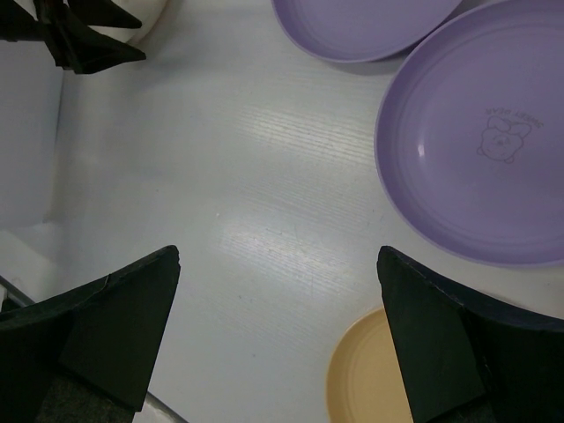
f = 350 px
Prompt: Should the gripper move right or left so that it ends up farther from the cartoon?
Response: left

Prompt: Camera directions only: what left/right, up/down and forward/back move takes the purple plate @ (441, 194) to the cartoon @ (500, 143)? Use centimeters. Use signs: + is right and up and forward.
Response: 3.9, 4.0, -2.2

